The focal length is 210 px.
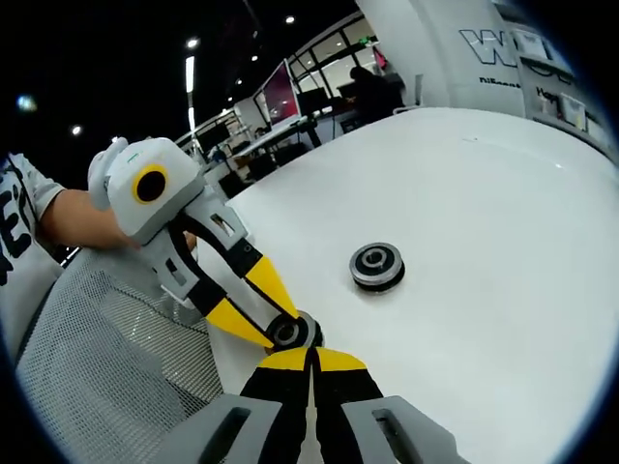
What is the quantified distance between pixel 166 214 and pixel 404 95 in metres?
2.526

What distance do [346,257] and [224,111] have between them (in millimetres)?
5357

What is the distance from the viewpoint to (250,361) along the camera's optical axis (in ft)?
0.471

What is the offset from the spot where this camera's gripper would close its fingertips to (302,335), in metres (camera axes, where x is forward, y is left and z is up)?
(0.001, 0.010, 0.002)

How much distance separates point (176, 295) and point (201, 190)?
86mm

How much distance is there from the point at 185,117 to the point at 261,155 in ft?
8.988

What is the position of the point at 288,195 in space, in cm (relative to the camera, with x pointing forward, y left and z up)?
(37.8, 4.3, 9.4)

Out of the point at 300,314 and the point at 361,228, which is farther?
the point at 361,228

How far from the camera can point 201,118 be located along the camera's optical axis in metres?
3.744

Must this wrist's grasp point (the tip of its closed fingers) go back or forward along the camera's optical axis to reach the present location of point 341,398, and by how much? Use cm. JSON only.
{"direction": "back", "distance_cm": 6.9}

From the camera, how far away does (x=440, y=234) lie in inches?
6.56

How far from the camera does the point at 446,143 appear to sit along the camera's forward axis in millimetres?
324

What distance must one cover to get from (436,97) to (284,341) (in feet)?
7.554

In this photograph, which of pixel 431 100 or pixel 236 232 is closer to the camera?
pixel 236 232

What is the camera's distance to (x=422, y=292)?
134 millimetres

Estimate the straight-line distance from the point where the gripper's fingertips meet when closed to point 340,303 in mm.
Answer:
41

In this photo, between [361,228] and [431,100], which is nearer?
[361,228]

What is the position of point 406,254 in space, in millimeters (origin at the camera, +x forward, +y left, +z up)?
(167, -83, -8)

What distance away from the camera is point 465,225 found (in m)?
0.159

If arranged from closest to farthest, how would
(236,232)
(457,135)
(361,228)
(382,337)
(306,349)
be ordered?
1. (306,349)
2. (382,337)
3. (236,232)
4. (361,228)
5. (457,135)

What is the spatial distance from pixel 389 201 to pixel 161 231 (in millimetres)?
246

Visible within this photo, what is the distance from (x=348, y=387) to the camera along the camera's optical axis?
0.209 feet

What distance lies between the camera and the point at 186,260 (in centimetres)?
13.3

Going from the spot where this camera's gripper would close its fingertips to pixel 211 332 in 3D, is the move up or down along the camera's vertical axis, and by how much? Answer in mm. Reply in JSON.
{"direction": "down", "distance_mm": 29}

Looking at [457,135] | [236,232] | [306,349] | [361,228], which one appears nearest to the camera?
[306,349]

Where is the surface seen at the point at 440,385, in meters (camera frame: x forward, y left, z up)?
(0.081, -0.075, -0.081)

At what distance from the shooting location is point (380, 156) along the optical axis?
374 mm
